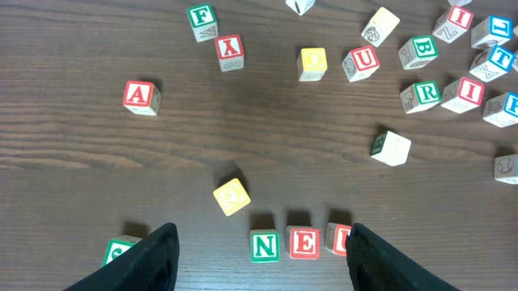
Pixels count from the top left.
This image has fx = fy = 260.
Q1. Which direction word would guide someone correctly about where the butterfly block at (463, 93) is relative to the cube at (142, 96), right or left?
A1. right

Q2. Leave the leftmost of the two items and take the other. Which one gets taken, the butterfly block at (463, 93) or the cube at (142, 96)?
A2. the butterfly block

